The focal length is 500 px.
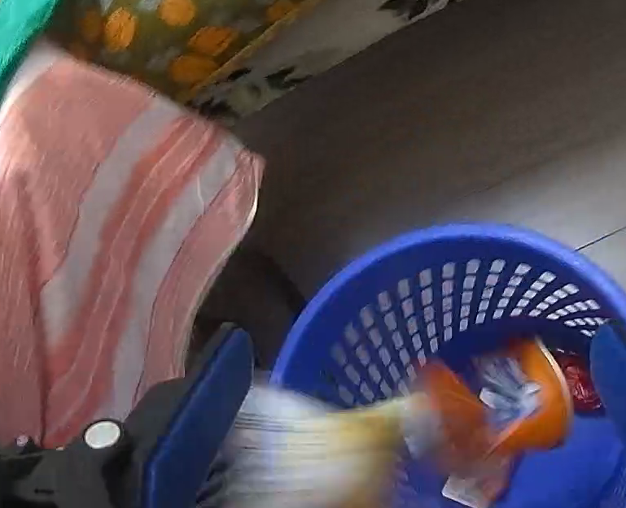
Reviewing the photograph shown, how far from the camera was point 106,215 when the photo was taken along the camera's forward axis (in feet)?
1.105

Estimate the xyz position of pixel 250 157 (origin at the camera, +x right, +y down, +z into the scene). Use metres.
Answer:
(-0.067, -0.098, 0.512)

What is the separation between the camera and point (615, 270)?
1.478 feet

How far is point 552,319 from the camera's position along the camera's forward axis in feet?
1.264

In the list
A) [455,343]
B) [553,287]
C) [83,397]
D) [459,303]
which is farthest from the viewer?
[455,343]

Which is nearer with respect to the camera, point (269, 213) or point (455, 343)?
point (455, 343)

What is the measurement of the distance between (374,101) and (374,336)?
44.6 cm

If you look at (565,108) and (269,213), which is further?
(269,213)

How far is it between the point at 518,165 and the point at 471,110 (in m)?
0.110

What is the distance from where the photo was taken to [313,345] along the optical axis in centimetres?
34.4

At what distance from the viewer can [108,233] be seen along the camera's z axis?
0.338 m

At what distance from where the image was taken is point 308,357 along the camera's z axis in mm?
345

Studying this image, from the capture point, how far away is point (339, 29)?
512 millimetres

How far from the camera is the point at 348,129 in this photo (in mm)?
726

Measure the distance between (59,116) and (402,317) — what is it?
0.965ft

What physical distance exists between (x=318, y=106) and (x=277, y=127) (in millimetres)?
83

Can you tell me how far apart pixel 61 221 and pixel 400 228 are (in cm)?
43.1

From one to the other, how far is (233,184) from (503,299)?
0.888 feet

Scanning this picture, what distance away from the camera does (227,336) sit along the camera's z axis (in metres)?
0.111

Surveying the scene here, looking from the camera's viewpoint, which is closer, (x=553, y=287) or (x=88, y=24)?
(x=553, y=287)

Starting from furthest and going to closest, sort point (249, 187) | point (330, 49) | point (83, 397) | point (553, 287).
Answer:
1. point (330, 49)
2. point (249, 187)
3. point (553, 287)
4. point (83, 397)

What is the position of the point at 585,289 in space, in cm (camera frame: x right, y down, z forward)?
(15.4, 2.3, 25.5)

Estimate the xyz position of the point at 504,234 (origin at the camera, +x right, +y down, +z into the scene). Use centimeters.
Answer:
(10.9, -1.0, 27.2)
